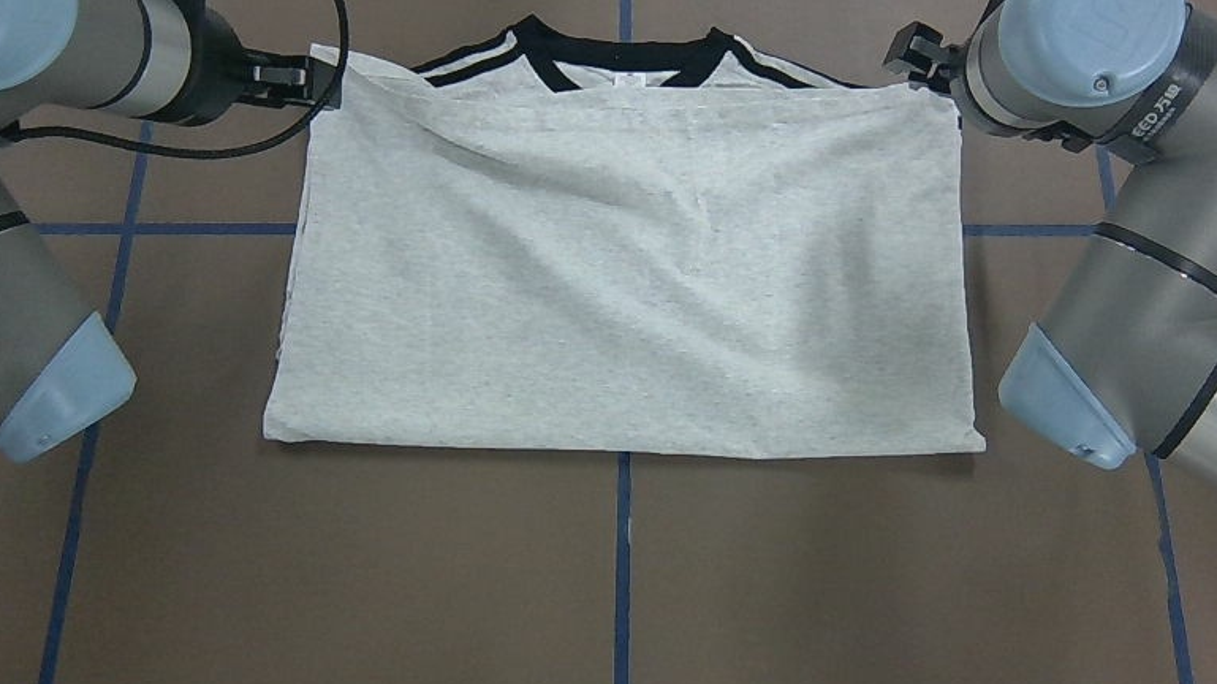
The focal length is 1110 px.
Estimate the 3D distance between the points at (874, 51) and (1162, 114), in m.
0.46
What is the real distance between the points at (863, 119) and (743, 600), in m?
0.41
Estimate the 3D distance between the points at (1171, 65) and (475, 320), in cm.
52.1
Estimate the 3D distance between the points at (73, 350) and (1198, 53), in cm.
57.2
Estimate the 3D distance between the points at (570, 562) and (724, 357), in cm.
19.1
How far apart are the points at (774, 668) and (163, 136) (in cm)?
65.8
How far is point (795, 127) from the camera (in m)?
0.92
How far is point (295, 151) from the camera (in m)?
0.93
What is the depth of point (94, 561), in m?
0.80
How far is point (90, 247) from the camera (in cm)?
89.1
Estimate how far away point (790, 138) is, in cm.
91.7
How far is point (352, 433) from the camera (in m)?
0.82
